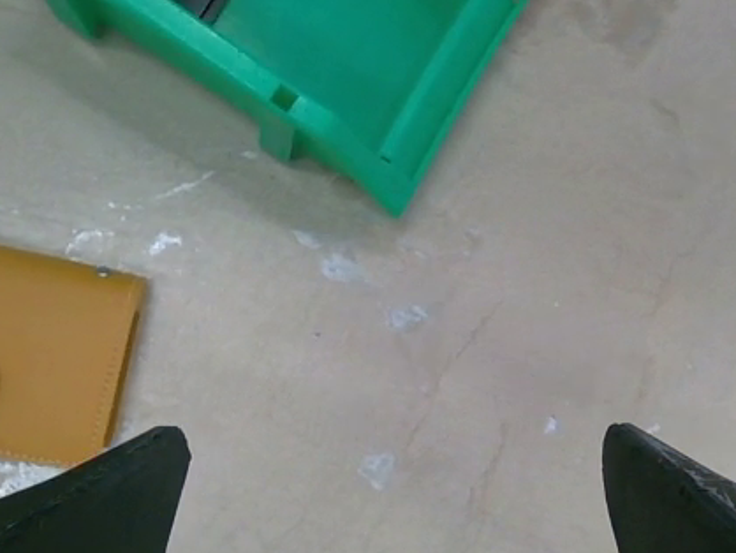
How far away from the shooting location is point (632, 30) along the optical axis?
12.92 inches

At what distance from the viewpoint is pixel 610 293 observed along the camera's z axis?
32.2 centimetres

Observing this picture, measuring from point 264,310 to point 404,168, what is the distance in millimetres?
87

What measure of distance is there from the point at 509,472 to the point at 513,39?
0.661 feet

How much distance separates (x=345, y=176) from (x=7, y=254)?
0.136m

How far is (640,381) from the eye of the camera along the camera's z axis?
12.69 inches

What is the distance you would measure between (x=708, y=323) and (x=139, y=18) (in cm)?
28.2

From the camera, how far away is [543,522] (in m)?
0.313

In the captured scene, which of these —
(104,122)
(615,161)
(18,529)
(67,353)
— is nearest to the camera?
(18,529)

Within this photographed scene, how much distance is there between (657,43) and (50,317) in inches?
11.74

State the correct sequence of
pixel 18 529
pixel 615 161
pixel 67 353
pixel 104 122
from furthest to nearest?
pixel 615 161, pixel 104 122, pixel 67 353, pixel 18 529

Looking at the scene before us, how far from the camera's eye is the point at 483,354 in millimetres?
312

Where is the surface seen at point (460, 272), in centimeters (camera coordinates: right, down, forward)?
(4.3, -0.2, 31.2)

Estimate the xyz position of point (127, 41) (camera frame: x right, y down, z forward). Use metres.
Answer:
(-0.097, -0.095, 0.295)

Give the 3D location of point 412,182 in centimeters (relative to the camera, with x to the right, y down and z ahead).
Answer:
(1.8, -3.7, 27.6)

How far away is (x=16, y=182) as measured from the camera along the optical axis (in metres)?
0.288

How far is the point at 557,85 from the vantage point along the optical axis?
321 mm

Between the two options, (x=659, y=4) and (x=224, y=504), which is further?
(x=659, y=4)

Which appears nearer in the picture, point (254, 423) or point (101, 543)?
point (101, 543)

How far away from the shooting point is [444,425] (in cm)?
30.8

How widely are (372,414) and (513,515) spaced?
0.275 feet

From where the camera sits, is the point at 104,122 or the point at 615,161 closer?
the point at 104,122

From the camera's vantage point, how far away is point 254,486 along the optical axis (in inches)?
11.66
